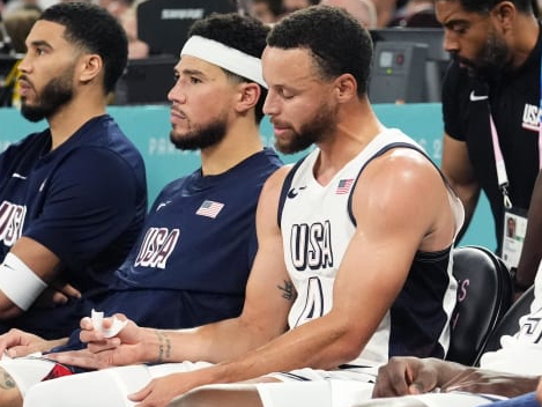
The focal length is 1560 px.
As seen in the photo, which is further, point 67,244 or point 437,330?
point 67,244

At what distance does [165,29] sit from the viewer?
8309mm

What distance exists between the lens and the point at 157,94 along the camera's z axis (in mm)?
8152

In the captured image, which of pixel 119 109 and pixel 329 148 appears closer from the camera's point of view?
pixel 329 148

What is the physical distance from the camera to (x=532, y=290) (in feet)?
14.6

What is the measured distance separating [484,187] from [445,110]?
359 mm

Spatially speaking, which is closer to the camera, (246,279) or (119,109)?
(246,279)

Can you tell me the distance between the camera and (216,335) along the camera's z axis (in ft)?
15.8

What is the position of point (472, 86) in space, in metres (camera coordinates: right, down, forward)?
(0.76, -0.45, 5.91)

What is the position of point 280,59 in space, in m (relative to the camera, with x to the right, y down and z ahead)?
(0.03, -0.43, 4.69)

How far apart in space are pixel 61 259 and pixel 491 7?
174 cm

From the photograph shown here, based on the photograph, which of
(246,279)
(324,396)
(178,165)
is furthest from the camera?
(178,165)

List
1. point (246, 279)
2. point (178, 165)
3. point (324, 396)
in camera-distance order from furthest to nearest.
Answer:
1. point (178, 165)
2. point (246, 279)
3. point (324, 396)

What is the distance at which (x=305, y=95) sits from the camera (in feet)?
15.2

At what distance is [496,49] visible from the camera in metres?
5.47

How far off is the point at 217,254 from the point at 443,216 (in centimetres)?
92

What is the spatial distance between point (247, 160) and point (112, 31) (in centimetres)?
99

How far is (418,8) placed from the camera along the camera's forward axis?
1023 centimetres

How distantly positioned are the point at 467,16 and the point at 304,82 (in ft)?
3.40

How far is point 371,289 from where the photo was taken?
4226mm

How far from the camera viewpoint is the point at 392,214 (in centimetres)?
427

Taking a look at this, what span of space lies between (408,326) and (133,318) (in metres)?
1.03

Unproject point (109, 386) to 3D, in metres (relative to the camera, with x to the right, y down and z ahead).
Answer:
(-0.47, 0.53, 4.49)
